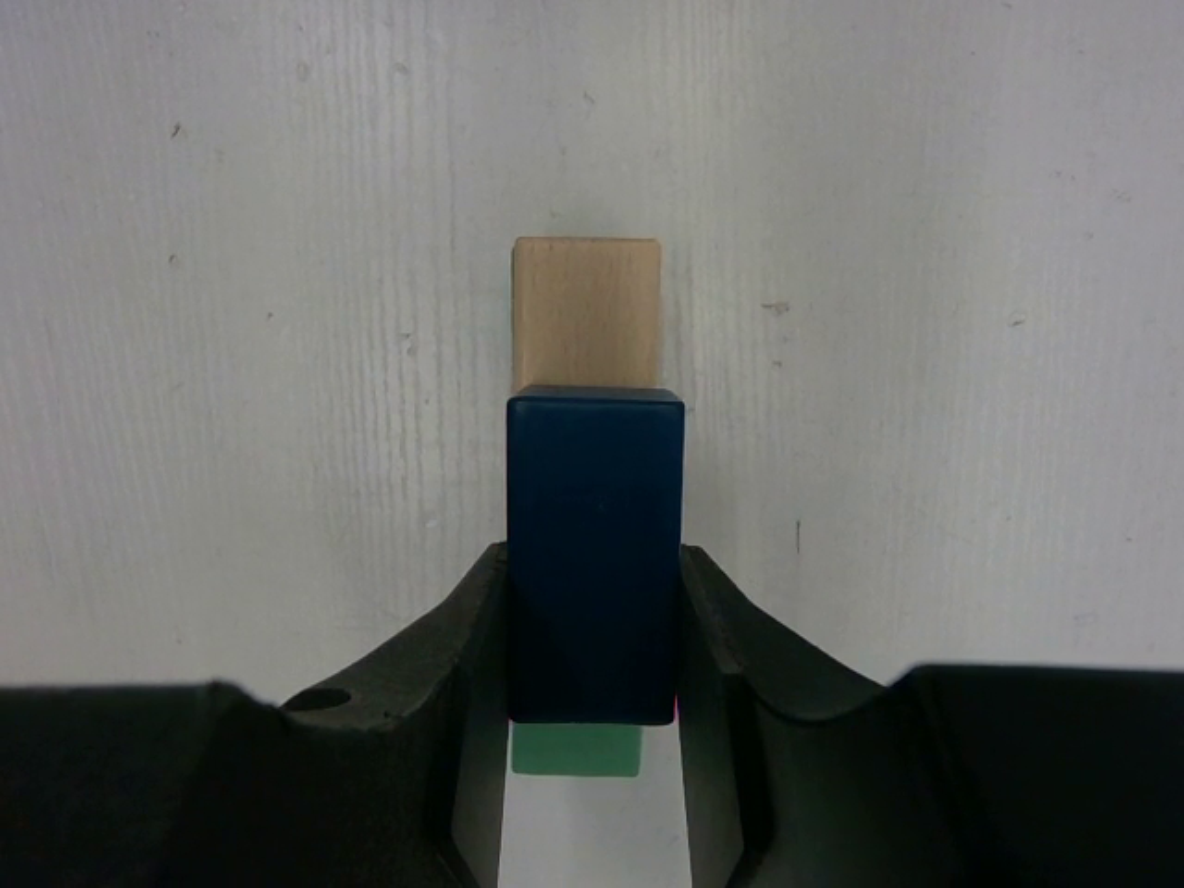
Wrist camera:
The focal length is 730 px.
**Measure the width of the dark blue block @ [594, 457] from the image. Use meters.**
0.029 meters

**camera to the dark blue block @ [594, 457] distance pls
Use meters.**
0.123 meters

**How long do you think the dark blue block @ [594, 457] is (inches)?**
2.3 inches

